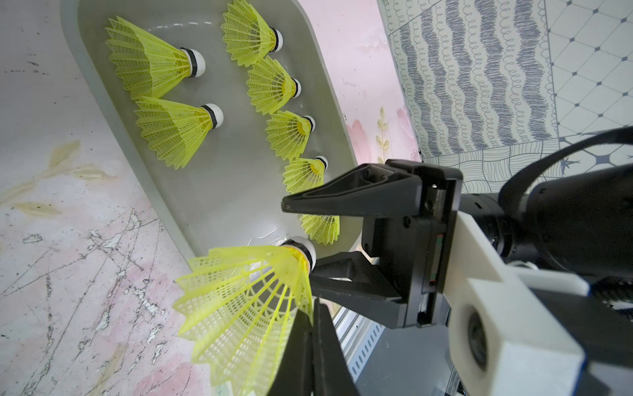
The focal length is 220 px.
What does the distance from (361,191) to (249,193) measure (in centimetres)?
20.3

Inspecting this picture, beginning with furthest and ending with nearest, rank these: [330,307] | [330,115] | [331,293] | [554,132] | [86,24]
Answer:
[554,132], [330,307], [330,115], [86,24], [331,293]

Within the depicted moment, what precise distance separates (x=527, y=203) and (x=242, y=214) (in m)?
0.275

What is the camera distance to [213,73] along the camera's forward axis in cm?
27.5

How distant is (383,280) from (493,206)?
0.095 m

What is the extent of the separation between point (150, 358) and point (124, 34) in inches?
11.60

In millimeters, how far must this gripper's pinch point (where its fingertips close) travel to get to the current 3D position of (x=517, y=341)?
67

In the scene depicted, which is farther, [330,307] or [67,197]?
[330,307]

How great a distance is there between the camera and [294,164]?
0.326m

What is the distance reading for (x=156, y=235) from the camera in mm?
234

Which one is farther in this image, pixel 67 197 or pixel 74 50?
pixel 67 197

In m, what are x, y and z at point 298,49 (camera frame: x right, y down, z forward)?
(-0.018, -0.194, 0.321)

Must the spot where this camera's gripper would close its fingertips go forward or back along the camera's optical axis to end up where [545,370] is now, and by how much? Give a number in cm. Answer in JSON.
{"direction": "back", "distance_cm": 3.6}

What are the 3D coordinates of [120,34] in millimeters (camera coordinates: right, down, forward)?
(-172, -134, 200)

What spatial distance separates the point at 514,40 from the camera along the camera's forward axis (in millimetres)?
457

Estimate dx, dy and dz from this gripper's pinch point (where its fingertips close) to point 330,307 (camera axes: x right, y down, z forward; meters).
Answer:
(0.033, 0.137, 0.292)

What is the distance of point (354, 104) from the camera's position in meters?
0.452

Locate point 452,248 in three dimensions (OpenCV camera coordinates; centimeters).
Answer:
(8.5, 3.2, 13.4)

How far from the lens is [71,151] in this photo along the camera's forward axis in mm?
198

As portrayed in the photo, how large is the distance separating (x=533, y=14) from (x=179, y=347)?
2.520ft

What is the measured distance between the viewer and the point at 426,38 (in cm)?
55.7

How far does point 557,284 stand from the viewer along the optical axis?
0.077 metres

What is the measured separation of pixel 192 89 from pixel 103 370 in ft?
0.907

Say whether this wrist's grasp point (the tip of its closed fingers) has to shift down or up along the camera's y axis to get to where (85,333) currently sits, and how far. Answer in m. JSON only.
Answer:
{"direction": "down", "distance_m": 0.068}

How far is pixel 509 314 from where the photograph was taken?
0.068m

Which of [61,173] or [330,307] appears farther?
[330,307]

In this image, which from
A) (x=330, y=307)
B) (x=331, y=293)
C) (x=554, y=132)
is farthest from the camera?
(x=554, y=132)
